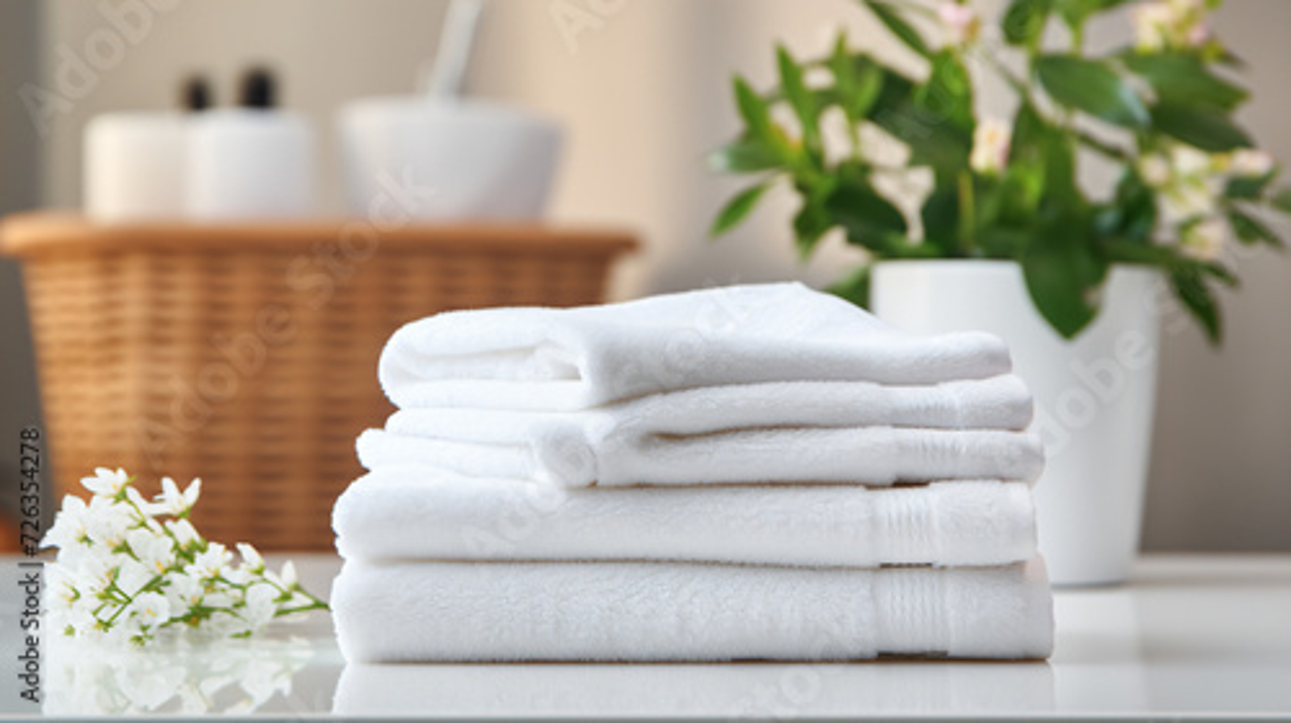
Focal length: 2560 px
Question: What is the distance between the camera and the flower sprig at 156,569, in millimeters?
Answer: 1132 millimeters

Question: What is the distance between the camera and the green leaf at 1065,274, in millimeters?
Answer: 1385 millimeters

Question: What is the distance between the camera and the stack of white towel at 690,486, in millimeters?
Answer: 1069 millimeters

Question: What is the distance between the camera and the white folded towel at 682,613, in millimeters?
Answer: 1062 millimeters

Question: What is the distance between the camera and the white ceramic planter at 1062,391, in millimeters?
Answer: 1408 millimeters

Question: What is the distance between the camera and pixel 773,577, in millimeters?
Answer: 1066 millimeters

